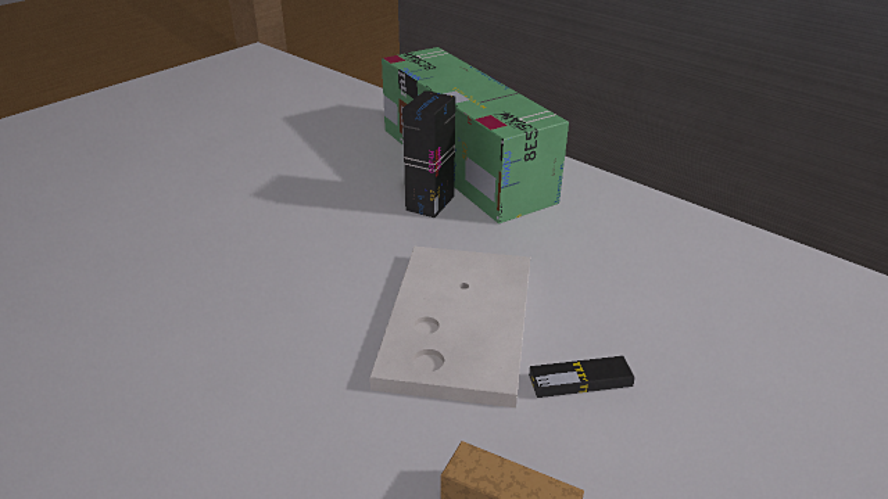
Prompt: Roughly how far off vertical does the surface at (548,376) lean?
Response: 90 deg

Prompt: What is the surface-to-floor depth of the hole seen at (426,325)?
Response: 4 millimetres

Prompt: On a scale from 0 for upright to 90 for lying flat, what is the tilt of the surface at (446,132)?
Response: 0 deg

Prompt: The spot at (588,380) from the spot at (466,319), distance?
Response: 85 millimetres

